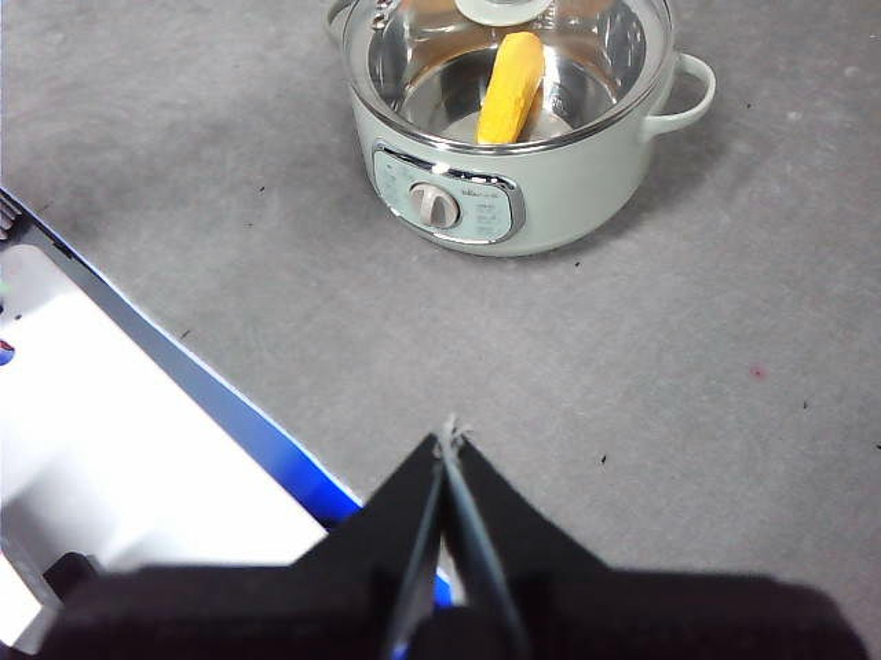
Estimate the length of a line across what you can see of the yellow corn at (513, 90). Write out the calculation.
Physical span: about 3.9 cm
Opposite edges: (488, 83), (533, 96)
Apparent span = sqrt((533 - 488)^2 + (96 - 83)^2) = 47 px
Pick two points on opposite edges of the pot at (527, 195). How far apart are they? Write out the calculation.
Physical span: about 22.6 cm
Opposite edges: (357, 127), (684, 127)
Apparent span = 684 - 357 = 327 px
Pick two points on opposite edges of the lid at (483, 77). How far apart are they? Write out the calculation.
Physical span: about 20.9 cm
Opposite edges: (351, 77), (658, 77)
Apparent span = 658 - 351 = 307 px
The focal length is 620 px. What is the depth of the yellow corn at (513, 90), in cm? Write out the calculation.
Distance from the camera = focal length * physical span / apparent span = 620 * 3.9 / 47 = 51.4 cm
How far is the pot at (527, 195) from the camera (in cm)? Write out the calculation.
Distance from the camera = focal length * physical span / apparent span = 620 * 22.6 / 327 = 42.9 cm
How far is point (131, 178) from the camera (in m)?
0.585
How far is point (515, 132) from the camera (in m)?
0.496
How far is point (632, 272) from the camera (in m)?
0.500
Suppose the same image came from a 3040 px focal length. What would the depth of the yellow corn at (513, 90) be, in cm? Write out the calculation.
Distance from the camera = focal length * physical span / apparent span = 3040 * 3.9 / 47 = 252.3 cm
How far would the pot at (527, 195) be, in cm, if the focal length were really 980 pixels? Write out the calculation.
Distance from the camera = focal length * physical span / apparent span = 980 * 22.6 / 327 = 67.7 cm
